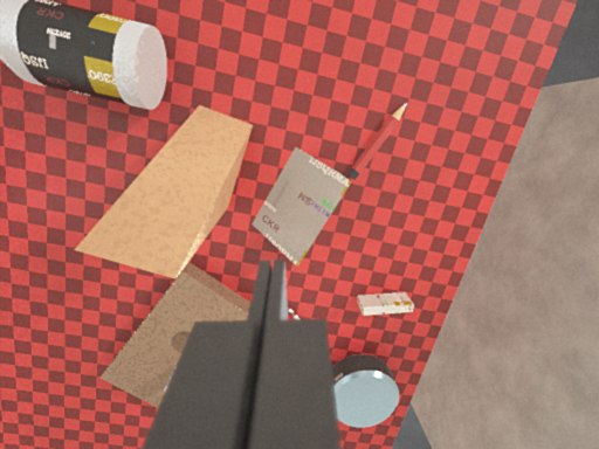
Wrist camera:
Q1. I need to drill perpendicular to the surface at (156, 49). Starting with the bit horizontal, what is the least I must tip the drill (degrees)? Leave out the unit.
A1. 0

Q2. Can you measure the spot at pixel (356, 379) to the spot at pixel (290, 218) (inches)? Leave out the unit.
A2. 8.0

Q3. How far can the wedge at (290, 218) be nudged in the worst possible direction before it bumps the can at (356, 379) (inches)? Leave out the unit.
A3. 6.2

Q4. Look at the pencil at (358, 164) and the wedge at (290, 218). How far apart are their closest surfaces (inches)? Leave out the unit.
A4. 0.2

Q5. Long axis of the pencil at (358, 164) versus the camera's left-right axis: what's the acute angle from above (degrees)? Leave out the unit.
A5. 55

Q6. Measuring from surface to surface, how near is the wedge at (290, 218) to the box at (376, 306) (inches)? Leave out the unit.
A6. 3.7

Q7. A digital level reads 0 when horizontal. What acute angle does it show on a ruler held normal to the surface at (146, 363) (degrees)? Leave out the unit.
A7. 90

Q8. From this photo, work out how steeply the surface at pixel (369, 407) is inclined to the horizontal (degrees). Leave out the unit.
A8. 0

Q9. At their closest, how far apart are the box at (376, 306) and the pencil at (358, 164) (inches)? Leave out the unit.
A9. 5.3

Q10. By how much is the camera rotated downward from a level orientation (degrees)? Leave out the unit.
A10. 73

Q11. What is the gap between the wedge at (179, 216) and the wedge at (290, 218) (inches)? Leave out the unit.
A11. 1.2

